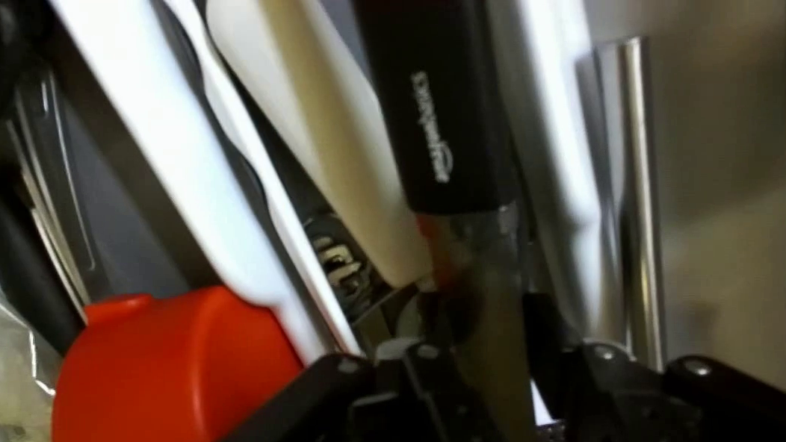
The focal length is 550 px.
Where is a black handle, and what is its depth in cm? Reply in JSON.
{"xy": [426, 42], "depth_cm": 11.6}
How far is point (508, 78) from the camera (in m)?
0.154
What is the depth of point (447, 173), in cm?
13.0
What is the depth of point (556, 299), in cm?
19.1
